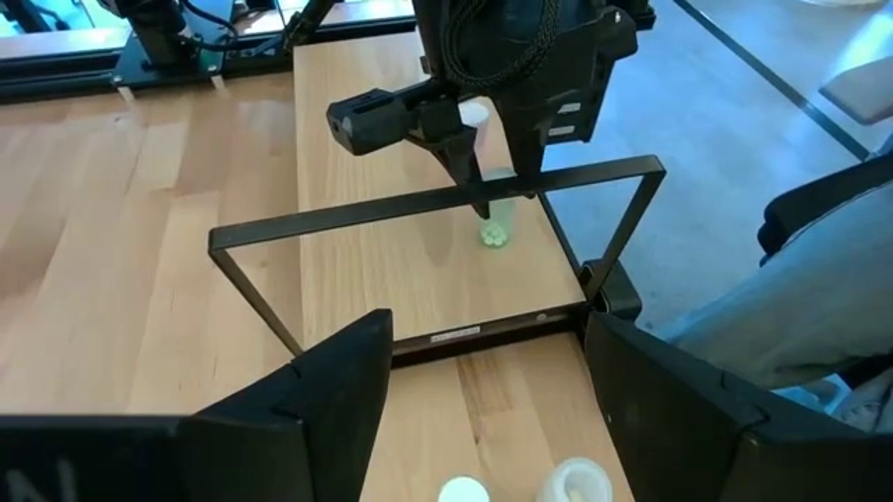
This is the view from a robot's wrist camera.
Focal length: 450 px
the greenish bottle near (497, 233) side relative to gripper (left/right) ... right
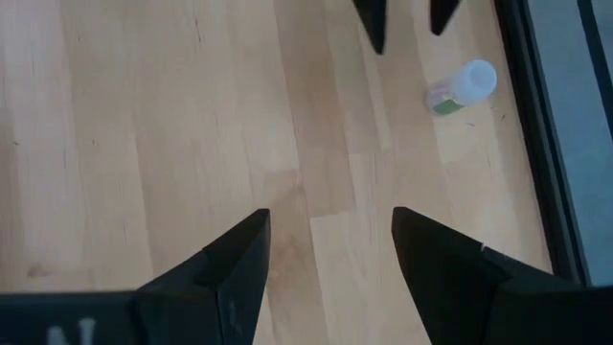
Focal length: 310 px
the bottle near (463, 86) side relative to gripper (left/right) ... right
